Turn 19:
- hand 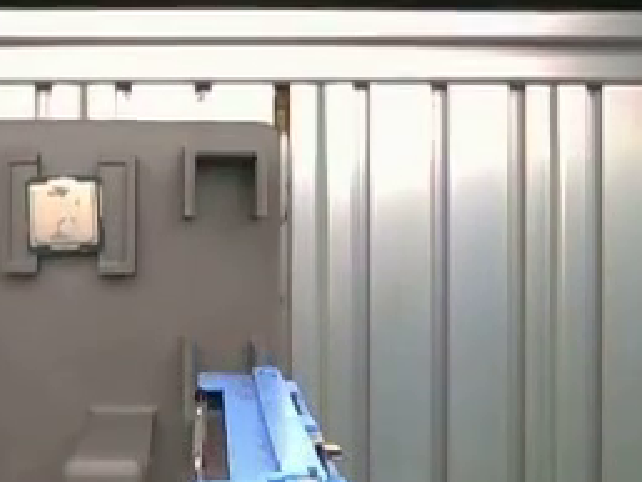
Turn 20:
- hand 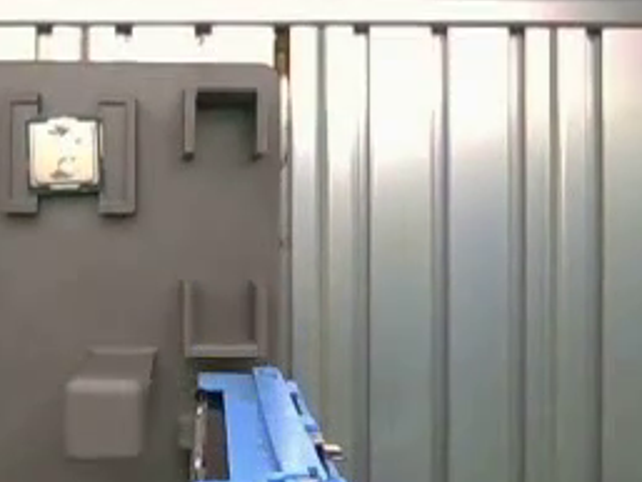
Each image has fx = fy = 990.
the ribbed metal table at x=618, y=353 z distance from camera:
521mm
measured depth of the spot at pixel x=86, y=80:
471mm
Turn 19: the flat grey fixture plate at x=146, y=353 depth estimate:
481mm
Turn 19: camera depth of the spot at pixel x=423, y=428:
508mm
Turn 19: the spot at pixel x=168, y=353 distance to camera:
482mm
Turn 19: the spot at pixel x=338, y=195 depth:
500mm
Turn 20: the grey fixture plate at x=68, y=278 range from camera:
475mm
